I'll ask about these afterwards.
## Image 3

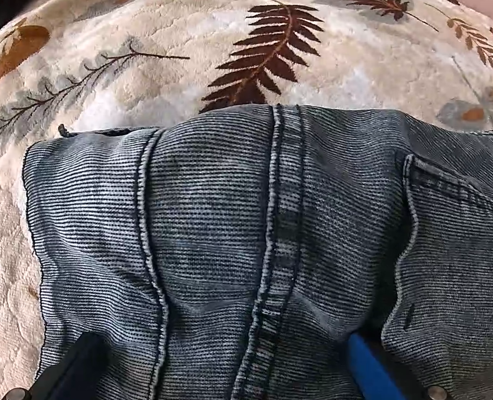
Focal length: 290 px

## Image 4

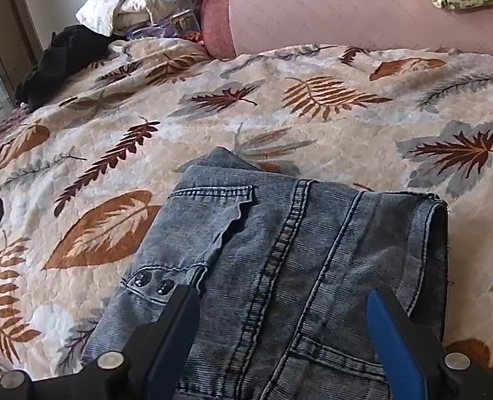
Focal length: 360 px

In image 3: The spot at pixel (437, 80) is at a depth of 17 cm.
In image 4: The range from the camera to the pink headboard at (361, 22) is 65 cm.
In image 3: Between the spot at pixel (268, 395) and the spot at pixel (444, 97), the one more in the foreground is the spot at pixel (268, 395).
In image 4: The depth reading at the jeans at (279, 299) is 22 cm.
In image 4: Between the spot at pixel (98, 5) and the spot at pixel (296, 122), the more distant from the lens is the spot at pixel (98, 5).
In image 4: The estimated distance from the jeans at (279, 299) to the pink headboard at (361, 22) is 65 cm.
